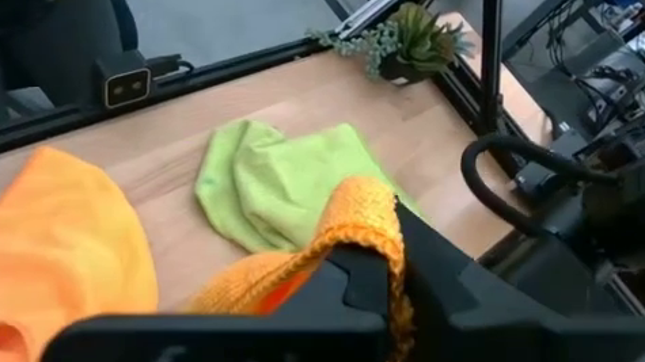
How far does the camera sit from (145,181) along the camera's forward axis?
0.43 m

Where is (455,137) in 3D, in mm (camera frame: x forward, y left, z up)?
(629, -192, 63)

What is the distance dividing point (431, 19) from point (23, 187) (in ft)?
1.60

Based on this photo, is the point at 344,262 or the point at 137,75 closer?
the point at 344,262

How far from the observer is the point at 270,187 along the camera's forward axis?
1.459 ft

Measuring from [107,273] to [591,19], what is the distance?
301.9 centimetres

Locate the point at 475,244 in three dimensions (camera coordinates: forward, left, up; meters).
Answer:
(0.554, -0.193, -0.080)

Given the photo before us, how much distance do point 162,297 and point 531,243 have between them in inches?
11.80

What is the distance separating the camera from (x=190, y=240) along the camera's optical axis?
420 mm

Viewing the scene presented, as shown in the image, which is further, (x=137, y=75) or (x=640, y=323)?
(x=137, y=75)

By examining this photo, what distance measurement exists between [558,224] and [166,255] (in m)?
0.32

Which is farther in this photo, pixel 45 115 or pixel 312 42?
pixel 312 42

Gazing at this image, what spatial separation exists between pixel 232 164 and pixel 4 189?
19.4 centimetres

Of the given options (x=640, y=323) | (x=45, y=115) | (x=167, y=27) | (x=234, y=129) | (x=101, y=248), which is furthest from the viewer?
(x=167, y=27)

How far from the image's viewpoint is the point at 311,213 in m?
0.45

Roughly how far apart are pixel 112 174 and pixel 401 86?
15.83 inches

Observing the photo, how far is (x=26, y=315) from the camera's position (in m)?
0.28

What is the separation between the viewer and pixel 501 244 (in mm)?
268

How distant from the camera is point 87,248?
0.33m

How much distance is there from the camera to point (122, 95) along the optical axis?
427 millimetres

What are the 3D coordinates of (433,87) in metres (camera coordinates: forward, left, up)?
(0.662, -0.170, 0.143)

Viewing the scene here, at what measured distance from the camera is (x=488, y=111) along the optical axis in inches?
24.72

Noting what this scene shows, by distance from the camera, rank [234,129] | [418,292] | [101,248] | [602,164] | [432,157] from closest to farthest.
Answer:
[418,292] < [602,164] < [101,248] < [234,129] < [432,157]
